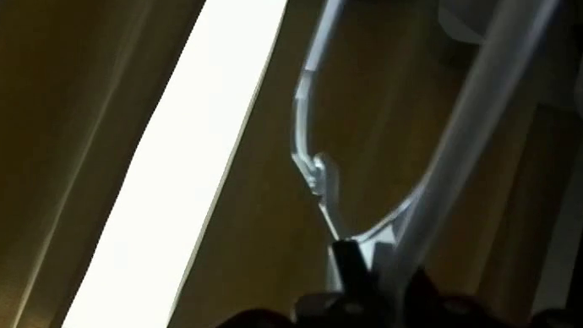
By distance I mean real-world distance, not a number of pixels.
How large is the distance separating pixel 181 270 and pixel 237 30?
506 mm

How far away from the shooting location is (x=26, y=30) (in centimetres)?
95.0

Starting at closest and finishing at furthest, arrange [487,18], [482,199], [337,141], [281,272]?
[281,272]
[337,141]
[482,199]
[487,18]

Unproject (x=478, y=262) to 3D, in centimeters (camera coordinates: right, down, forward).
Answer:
(40.5, 21.6, 136.2)

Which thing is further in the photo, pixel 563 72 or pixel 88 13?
pixel 563 72

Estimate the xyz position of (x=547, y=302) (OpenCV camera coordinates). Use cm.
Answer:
(61.5, 33.5, 151.4)

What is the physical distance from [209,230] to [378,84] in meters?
0.493

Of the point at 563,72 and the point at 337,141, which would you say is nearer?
the point at 337,141

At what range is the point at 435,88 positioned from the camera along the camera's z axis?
4.883 ft

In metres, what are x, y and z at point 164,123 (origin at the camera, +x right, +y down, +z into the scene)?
(-0.232, -0.072, 1.123)

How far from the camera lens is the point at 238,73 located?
4.086 feet

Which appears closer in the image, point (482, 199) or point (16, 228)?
point (16, 228)

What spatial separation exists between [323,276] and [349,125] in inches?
12.60

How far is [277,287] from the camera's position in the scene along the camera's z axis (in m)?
1.133

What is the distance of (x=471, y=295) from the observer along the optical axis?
133.8cm

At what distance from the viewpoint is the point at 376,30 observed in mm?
1368

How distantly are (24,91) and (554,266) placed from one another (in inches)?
49.89

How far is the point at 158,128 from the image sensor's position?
1114mm

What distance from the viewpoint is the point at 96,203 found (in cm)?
95.6

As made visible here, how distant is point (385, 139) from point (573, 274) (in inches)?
24.00

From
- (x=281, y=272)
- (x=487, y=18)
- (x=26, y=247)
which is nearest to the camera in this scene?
(x=26, y=247)

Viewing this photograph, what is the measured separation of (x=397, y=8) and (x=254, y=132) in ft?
1.446

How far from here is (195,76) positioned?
3.892 feet
